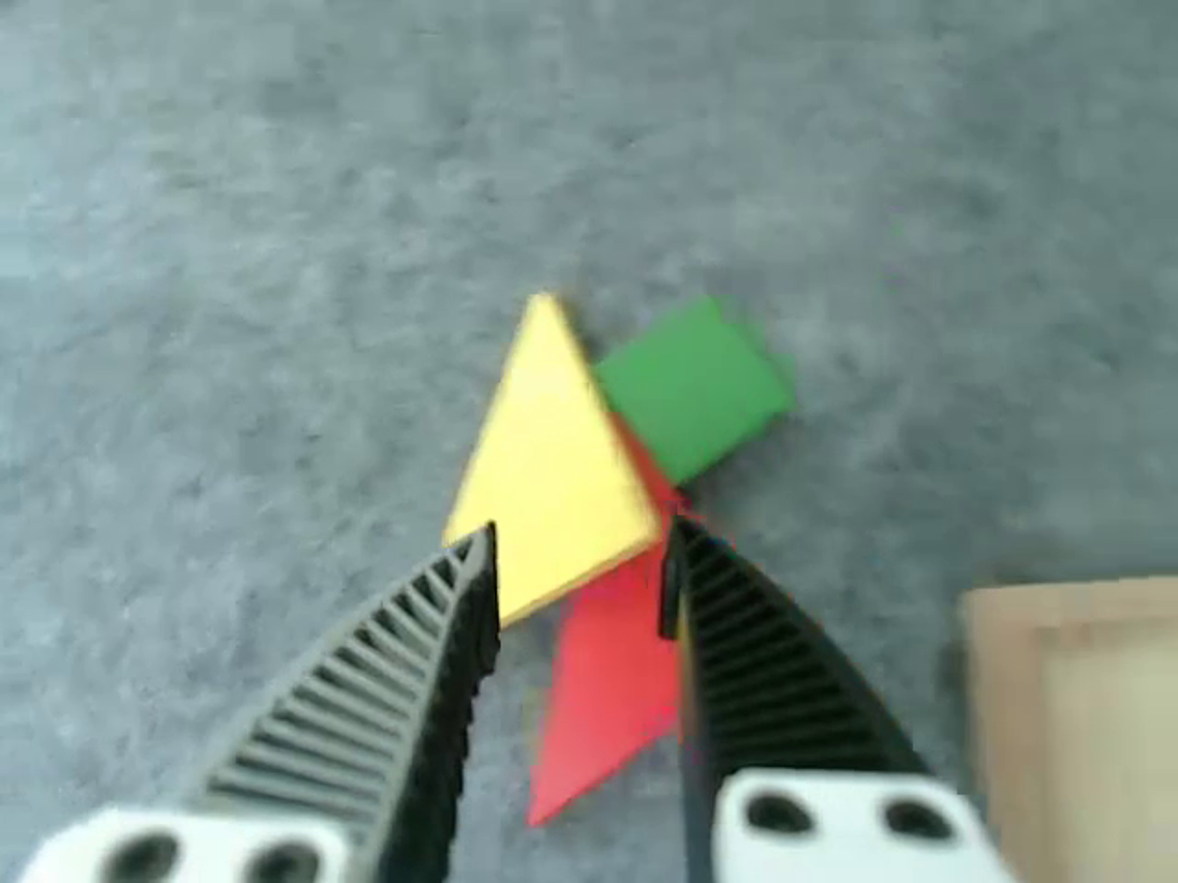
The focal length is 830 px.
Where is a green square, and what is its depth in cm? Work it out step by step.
Location: (694, 387)
Opposite edges: (631, 430), (759, 339)
Span in pixels = √((759 - 631)² + (430 - 339)²) = 157 px
Physical span ≈ 3.7 cm
Depth = focal length × physical span / span in pixels = 830 × 3.7 / 157 = 19.6 cm
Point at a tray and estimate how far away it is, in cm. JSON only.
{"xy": [1004, 699], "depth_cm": 18.1}
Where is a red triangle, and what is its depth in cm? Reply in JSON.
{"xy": [608, 672], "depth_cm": 18.5}
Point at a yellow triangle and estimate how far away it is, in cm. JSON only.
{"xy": [549, 462], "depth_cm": 18.9}
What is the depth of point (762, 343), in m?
0.204
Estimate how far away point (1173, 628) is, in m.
0.181
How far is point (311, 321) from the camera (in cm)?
22.0
